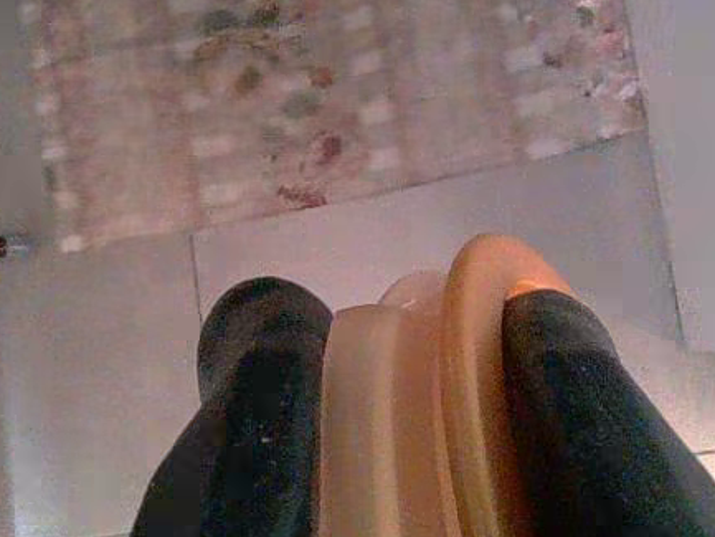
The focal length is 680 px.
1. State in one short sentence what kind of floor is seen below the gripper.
The floor is covered with large, pale tiles.
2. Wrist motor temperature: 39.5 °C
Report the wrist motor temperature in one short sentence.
The wrist motor temperature is 39.5 °C.
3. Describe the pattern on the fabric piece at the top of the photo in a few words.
Pale checks with dark blotches
4. Looking at this photo, what's the depth of the patterned rug @ column 311, row 40?
27.1 inches
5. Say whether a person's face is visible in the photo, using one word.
No
